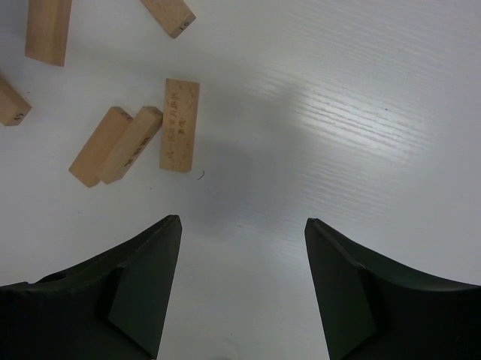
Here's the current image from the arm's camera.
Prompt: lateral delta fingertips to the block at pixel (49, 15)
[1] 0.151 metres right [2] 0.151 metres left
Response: 2

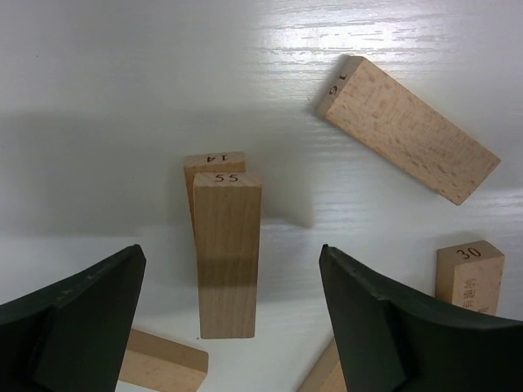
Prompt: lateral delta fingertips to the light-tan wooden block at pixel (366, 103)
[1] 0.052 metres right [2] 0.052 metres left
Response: 1

